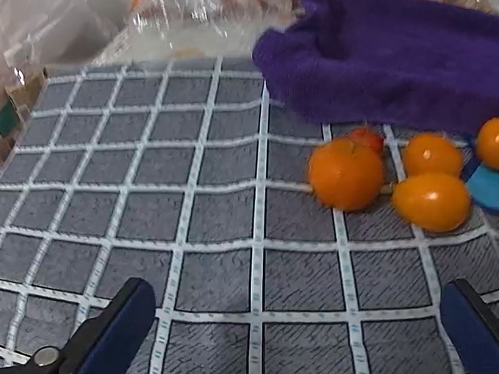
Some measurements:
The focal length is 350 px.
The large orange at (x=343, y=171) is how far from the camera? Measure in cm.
Approx. 17.6 cm
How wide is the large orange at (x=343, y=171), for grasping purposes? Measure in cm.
Approx. 4.0 cm
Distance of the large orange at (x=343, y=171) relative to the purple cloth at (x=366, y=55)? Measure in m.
Approx. 0.172 m
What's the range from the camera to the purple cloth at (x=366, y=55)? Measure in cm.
Approx. 30.2 cm
